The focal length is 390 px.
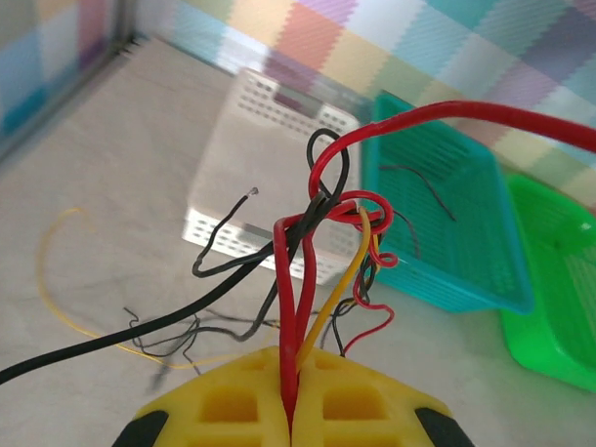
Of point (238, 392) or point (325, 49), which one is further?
point (325, 49)

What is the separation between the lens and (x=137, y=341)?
38.2 centimetres

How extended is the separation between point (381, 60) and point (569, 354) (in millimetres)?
507

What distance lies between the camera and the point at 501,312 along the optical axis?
2.057 ft

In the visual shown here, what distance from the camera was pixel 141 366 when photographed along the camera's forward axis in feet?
1.215

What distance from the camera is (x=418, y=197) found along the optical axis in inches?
28.05

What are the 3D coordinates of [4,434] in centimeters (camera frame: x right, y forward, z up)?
(-23.8, 30.2, -17.1)

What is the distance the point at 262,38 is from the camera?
0.645 metres

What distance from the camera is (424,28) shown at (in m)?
0.593

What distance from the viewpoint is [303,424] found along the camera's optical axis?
0.198ft

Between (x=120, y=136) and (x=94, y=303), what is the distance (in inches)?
9.46

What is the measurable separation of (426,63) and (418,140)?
13.6 centimetres

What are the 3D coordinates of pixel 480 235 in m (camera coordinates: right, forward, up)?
(0.299, 0.636, -0.020)

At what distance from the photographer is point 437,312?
578 mm

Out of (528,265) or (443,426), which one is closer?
(443,426)

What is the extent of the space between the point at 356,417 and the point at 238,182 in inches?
19.58

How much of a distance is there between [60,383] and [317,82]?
0.586 m

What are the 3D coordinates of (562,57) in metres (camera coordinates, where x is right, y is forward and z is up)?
(0.402, 0.589, 0.253)

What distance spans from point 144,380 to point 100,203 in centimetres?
21.1

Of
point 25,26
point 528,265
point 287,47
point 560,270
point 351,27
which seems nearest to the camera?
point 25,26

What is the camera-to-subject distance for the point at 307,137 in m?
0.656

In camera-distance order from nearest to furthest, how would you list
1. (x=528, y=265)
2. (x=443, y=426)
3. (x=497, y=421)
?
1. (x=443, y=426)
2. (x=497, y=421)
3. (x=528, y=265)

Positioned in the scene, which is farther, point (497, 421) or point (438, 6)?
point (438, 6)
